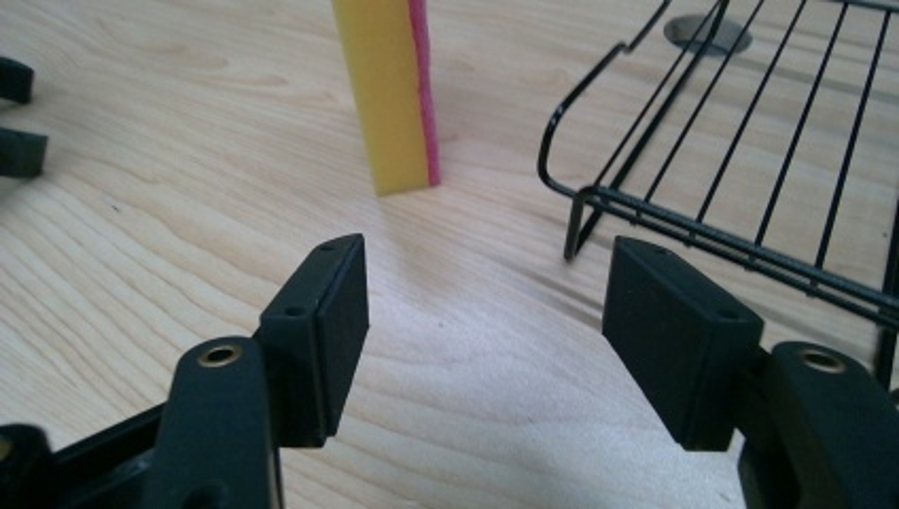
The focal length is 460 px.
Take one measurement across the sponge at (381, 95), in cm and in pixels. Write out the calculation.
Actual span ≈ 2.7 cm
Edge pixels: (354, 98), (428, 91)
Span in pixels = √((428 - 354)² + (98 - 91)²) = 74 px
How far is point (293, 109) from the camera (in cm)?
25.8
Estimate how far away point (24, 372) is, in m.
0.171
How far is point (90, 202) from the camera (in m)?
0.223
